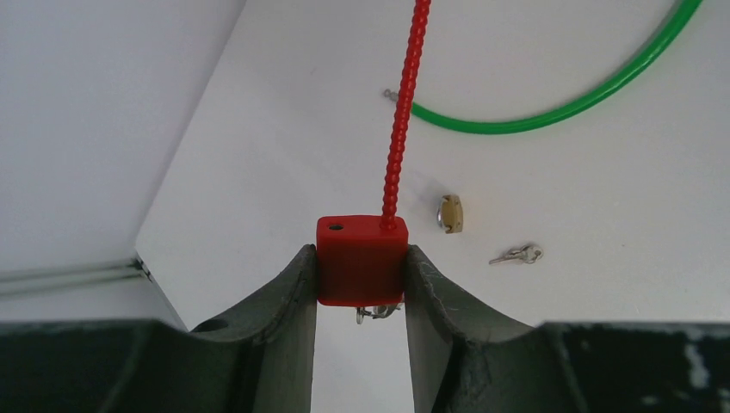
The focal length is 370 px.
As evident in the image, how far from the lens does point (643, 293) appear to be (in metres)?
0.30

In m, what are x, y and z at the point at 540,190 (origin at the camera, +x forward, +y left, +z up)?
(0.341, -0.161, 0.016)

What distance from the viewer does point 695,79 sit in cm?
28.7

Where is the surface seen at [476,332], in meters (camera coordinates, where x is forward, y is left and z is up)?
(0.064, -0.019, -0.022)

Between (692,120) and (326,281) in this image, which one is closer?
(326,281)

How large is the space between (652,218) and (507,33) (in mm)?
210

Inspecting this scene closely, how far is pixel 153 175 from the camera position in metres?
0.62

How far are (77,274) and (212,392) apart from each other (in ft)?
2.45

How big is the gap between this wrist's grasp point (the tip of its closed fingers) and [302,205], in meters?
0.34

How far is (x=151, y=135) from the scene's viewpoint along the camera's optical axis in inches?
22.48

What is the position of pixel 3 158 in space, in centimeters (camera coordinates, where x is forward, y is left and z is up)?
(45.7, 45.3, 6.1)

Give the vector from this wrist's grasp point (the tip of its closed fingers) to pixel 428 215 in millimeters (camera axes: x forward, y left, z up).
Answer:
(246, -67, 9)

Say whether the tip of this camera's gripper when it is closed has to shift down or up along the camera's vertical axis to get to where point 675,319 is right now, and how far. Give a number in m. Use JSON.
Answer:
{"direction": "down", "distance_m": 0.071}

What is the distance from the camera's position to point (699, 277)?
0.28m

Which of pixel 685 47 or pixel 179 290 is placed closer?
pixel 685 47

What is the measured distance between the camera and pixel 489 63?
1.198 ft

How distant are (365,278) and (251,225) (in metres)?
0.42

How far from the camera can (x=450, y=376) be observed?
0.07 metres

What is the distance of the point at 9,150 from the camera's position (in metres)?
0.46

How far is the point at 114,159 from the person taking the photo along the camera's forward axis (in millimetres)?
554

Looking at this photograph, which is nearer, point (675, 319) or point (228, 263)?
point (675, 319)

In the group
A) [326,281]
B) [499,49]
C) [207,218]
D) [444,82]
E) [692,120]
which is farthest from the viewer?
[207,218]

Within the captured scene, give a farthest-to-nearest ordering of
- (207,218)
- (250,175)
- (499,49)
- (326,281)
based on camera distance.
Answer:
(207,218), (250,175), (499,49), (326,281)

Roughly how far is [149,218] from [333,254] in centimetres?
64.0

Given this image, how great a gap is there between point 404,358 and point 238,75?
451 millimetres

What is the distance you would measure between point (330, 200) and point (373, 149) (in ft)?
0.27

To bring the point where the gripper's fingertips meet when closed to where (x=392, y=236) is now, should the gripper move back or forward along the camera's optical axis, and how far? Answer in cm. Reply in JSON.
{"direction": "back", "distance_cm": 1.8}
